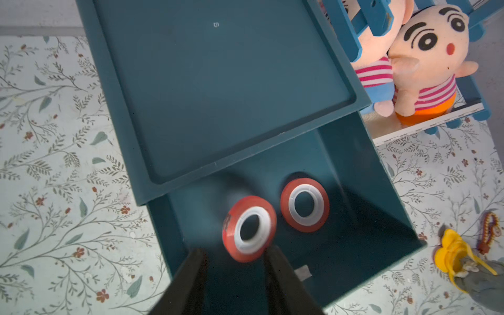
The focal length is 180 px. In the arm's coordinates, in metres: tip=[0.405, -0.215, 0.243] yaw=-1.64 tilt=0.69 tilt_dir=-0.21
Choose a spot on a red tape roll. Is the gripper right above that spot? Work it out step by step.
Red tape roll: at (245, 251)
Going straight down, the gripper lands at: (232, 233)
Gap right in the image: about 0.013 m
Gap up in the image: about -0.015 m
Image right, in the arm's axes = (cos(yaw), sin(yaw)) = (cos(-1.64), sin(-1.64)) = (-0.069, -0.998)
Image up, in the arm's axes = (-sin(yaw), cos(yaw)) = (0.998, -0.069)
Move = gap right * image right + gap up * image up = 0.013 * (-0.069, -0.998) + (-0.015) * (0.998, -0.069) = (-0.016, -0.012) m
Target = tip + move = (0.405, -0.215) + (-0.016, -0.012) = (0.389, -0.227) m
Length of the move = sqrt((-0.016)^2 + (-0.012)^2) = 0.02000 m
Lined up (within 0.02 m)? 0.02000 >= 0.02, so no
